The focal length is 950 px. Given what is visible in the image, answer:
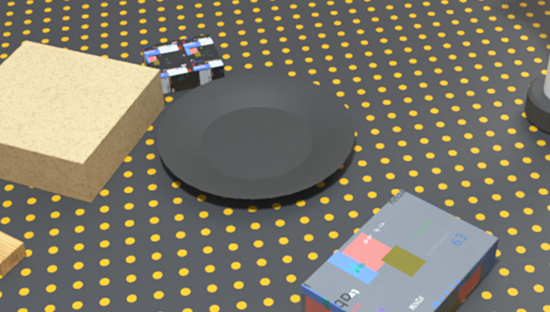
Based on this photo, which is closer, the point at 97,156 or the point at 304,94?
the point at 97,156

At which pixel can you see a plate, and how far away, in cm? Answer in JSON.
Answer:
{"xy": [256, 136], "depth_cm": 111.2}

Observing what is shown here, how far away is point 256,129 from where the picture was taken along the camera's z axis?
1.121 m

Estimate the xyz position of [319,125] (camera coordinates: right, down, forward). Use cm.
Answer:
(5.3, -3.6, 111.6)

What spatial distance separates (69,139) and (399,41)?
18.51 inches

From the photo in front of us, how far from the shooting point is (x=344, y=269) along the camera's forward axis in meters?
0.903

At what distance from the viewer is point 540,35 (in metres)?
1.260

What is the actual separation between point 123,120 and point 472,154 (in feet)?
1.306

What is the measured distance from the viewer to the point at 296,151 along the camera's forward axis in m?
1.088

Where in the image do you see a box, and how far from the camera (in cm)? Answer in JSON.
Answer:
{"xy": [53, 119], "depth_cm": 105.9}

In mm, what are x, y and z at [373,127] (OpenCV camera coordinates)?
(117, -34, 1124)

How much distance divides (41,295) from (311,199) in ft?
0.984

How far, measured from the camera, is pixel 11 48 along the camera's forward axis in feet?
4.170

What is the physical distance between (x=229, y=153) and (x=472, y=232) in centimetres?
30.2

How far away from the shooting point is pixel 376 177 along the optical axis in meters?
1.057

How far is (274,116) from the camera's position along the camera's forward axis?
1139 mm

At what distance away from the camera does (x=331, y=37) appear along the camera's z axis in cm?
127.0
